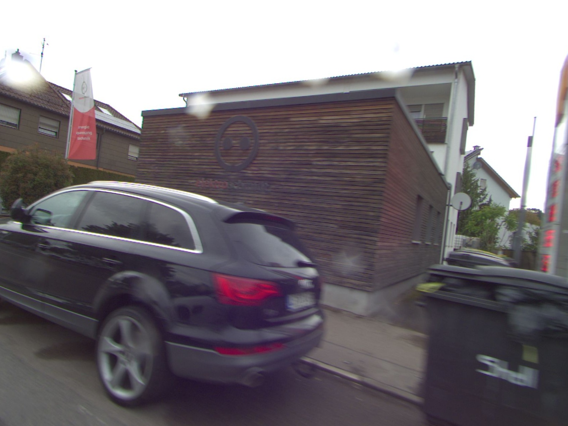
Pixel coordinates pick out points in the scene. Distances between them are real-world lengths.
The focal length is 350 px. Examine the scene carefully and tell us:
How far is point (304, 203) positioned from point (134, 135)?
2423cm

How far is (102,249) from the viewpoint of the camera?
293 cm

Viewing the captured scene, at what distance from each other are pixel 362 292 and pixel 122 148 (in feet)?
81.4

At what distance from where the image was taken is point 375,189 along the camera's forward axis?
6298 mm

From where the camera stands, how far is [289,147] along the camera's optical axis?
23.5 feet

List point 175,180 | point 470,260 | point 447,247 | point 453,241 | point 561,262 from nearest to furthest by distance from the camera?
point 561,262
point 470,260
point 175,180
point 447,247
point 453,241

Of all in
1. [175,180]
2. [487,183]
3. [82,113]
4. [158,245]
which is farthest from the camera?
[487,183]

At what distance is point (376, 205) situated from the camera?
624 centimetres

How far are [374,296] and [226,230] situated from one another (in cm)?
461

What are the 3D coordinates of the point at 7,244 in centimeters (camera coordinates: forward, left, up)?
(369, 301, -33)

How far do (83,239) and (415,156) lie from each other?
722 cm

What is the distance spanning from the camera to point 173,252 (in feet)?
9.26

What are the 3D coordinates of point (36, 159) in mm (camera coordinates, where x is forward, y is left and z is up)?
(14737, 10657, 2198)

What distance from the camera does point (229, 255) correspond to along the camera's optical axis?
263 cm

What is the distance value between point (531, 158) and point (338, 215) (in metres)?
5.27

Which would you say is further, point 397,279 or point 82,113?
point 82,113

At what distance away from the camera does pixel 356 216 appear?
642 cm

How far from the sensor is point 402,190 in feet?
24.6

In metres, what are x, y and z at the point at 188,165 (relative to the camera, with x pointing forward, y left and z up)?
(8.57, 2.36, 1.13)

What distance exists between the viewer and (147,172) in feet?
30.4

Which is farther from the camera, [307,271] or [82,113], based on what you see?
[82,113]

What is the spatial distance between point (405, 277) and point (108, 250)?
24.3 ft

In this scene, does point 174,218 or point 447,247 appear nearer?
point 174,218
